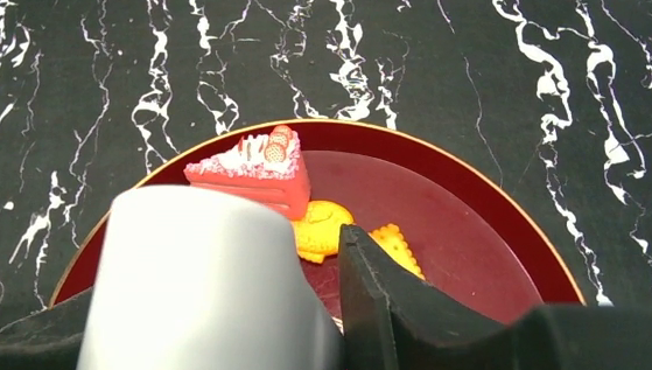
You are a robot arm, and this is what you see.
1. In terms of depth, which comes first from the camera: the spot at (163, 325) or the spot at (373, 218)?
the spot at (163, 325)
2. For this image, determine the depth of the spot at (352, 197). [centimeters]
32.3 cm
3. What's the depth to the spot at (336, 270), in centimeters?
30.5 cm
4. The spot at (530, 159) and the spot at (352, 197): distance, in centimeters?
12.1 cm
